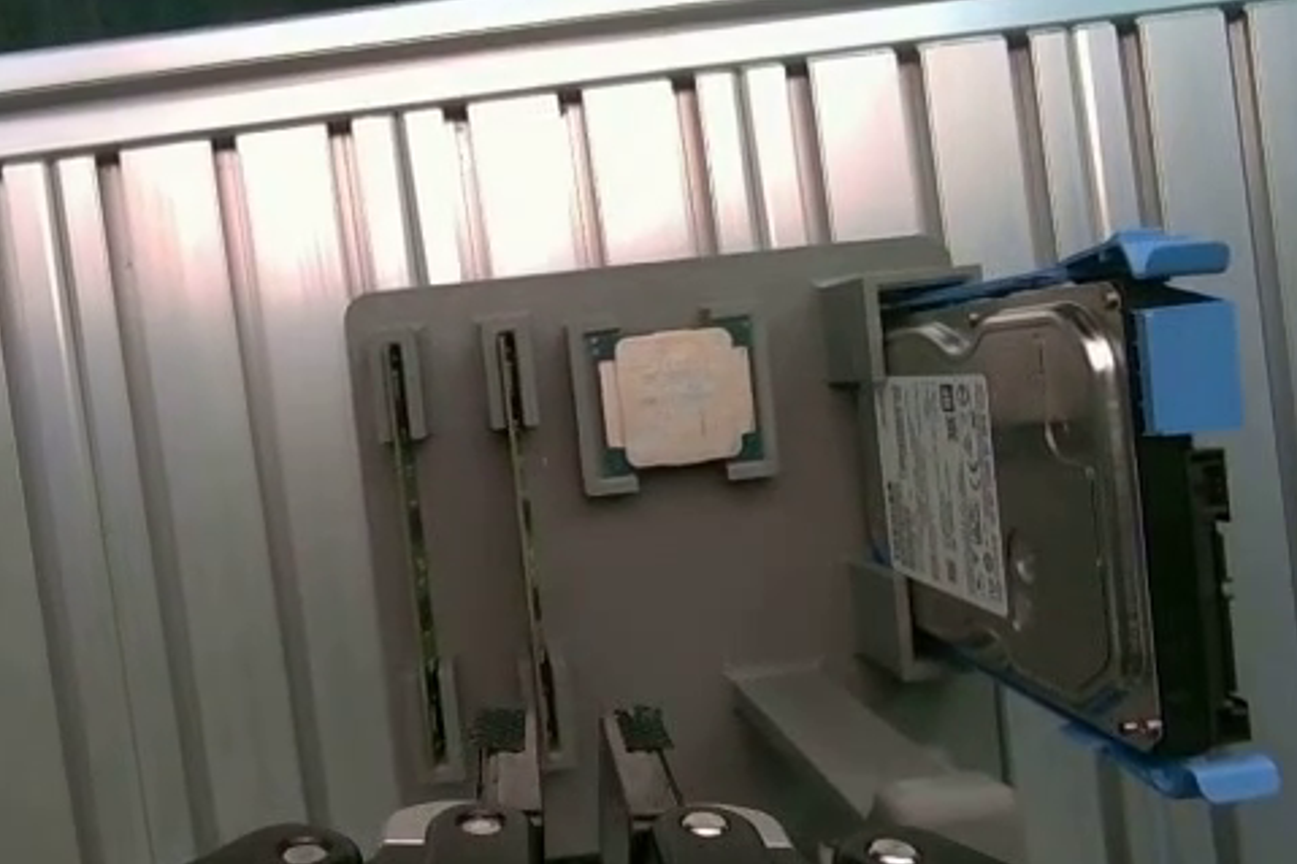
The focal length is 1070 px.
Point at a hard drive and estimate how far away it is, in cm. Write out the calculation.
Location: (1054, 543)
Edge pixels: (1046, 287), (1066, 712)
Apparent size = sqrt((1066 - 1046)^2 + (712 - 287)^2) = 425 px
Actual size: about 9.9 cm
Depth = focal length * actual size / apparent size = 1070 * 9.9 / 425 = 24.9 cm
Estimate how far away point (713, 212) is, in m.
0.370
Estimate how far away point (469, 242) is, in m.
0.368
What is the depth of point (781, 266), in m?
0.363
